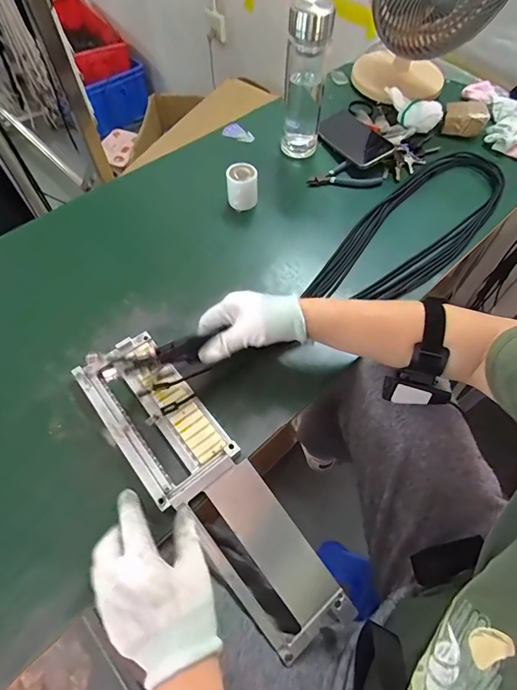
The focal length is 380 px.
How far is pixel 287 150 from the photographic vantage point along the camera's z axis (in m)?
0.689

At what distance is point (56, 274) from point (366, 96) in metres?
0.686

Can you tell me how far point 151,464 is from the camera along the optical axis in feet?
1.348

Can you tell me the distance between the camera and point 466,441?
1.497 feet

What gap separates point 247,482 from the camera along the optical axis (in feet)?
1.340

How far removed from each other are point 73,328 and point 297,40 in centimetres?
54.4

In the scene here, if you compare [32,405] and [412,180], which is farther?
[412,180]

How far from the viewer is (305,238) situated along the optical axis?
65.7 cm

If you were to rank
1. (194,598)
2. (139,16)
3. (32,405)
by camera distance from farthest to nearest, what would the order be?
(139,16) > (32,405) > (194,598)

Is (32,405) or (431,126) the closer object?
(32,405)

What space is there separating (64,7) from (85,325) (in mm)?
1978

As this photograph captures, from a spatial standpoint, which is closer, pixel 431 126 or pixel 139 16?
pixel 431 126

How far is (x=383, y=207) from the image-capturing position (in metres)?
0.614

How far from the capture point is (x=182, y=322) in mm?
529

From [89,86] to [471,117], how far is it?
179.0cm

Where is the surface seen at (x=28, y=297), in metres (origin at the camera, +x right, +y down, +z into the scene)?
(-0.351, -0.072, 0.601)

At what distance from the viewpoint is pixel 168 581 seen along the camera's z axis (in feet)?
1.016

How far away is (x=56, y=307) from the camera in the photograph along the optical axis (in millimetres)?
617

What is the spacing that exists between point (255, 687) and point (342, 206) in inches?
25.71

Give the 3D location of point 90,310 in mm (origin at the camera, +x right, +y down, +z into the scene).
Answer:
(-272, -55, 632)

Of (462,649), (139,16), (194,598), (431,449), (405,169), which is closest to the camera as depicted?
(462,649)

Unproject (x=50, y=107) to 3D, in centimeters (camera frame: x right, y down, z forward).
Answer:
(-51.5, -58.9, 98.8)

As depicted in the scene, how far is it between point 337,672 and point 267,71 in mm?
1630
